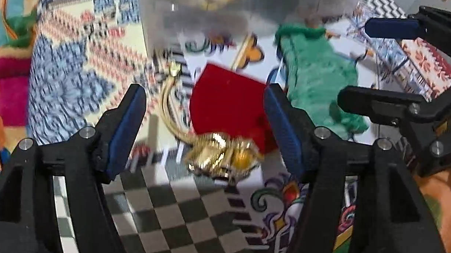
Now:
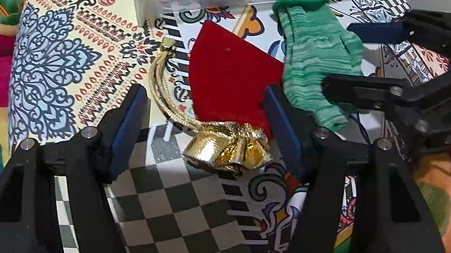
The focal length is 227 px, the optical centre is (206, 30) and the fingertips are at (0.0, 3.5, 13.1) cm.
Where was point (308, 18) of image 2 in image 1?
[309, 45]
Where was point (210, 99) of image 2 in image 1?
[213, 122]
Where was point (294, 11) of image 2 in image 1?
[296, 38]
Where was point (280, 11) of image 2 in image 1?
[282, 38]
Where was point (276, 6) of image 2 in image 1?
[277, 35]
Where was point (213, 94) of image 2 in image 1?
[216, 119]
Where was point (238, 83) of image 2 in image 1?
[239, 111]
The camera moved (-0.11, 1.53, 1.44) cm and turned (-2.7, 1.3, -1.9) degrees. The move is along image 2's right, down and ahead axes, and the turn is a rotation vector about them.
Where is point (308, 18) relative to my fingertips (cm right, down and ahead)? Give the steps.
In image 1: (309, 45)
Lens distortion: too large to triangulate
Depth ≈ 16.0 cm
Right of the camera ≈ 7.8 cm
Down from the camera ≈ -0.9 cm
Offset = (right, down, depth) - fingertips = (7.8, -0.9, 16.0) - (0.0, 3.5, 13.1) = (7.8, -4.4, 2.9) cm
Between the fingers? no
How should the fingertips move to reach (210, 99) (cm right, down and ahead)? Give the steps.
In image 1: (213, 122)
Lens distortion: too large to triangulate
Depth ≈ 12.3 cm
Right of the camera ≈ 0.3 cm
Down from the camera ≈ 3.9 cm
Offset = (right, down, depth) - fingertips = (0.3, 3.9, 12.3) - (0.0, 3.5, 13.1) = (0.3, 0.4, -0.8) cm
Between the fingers? yes
